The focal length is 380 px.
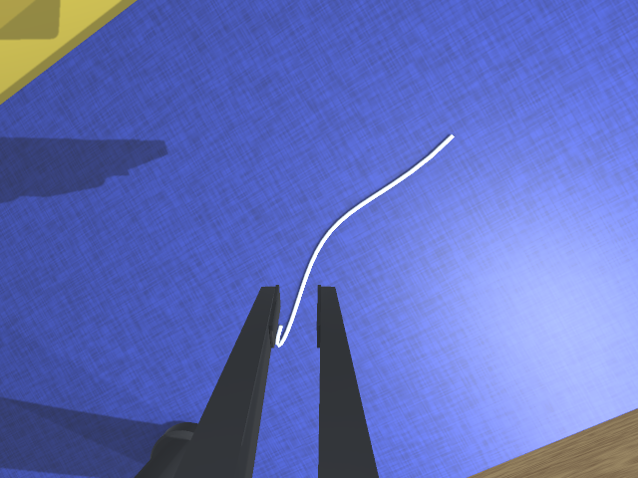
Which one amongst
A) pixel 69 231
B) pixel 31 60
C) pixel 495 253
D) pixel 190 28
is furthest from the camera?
pixel 31 60

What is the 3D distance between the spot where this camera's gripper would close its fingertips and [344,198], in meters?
0.270

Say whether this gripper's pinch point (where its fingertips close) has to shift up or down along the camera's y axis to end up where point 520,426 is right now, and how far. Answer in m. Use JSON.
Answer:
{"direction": "down", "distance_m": 0.176}

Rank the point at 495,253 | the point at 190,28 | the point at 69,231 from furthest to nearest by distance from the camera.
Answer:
the point at 69,231
the point at 190,28
the point at 495,253

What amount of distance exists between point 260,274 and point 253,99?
0.194 m

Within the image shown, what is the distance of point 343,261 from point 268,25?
10.45 inches

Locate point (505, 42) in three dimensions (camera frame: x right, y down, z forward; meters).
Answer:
(0.183, -0.193, 0.369)

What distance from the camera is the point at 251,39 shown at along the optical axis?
1.333ft

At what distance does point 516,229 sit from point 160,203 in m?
0.389

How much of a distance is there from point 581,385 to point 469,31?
0.375 m

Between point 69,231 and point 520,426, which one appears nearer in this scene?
point 520,426

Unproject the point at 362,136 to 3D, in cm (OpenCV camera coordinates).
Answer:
(4.6, -10.8, 39.7)

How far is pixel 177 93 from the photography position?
0.424 meters

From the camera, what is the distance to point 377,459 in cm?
42.3

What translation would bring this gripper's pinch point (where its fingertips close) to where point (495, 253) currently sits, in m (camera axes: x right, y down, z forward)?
(0.189, -0.007, 0.241)

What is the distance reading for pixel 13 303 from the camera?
479mm

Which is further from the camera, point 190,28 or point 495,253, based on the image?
point 190,28

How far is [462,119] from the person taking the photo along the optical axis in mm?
380

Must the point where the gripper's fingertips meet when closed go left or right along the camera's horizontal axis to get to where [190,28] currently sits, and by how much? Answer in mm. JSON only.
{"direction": "left", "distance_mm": 134}

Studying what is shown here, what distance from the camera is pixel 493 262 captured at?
387mm

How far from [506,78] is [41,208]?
547 millimetres

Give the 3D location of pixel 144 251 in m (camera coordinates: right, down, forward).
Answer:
(-0.207, 0.015, 0.446)

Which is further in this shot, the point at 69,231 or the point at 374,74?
the point at 69,231

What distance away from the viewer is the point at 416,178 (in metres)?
0.392

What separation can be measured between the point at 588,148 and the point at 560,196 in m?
0.051

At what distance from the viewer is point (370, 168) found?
398 mm

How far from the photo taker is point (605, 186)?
36.6 cm
